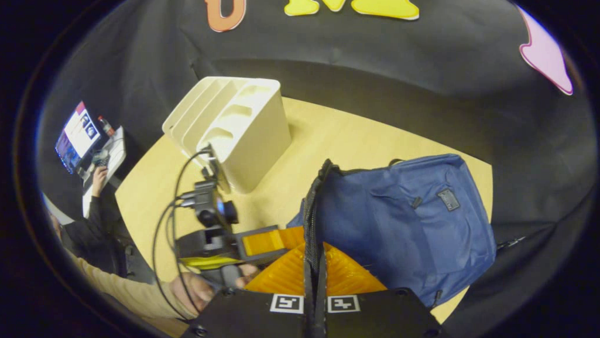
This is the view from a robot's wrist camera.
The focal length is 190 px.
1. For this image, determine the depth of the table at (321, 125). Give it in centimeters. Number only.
51.2
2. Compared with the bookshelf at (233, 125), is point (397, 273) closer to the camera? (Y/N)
Y
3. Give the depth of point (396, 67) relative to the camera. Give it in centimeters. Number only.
30.7
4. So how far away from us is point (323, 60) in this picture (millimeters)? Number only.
402
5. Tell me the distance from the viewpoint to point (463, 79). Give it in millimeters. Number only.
217
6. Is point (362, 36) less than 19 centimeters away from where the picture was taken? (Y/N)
N
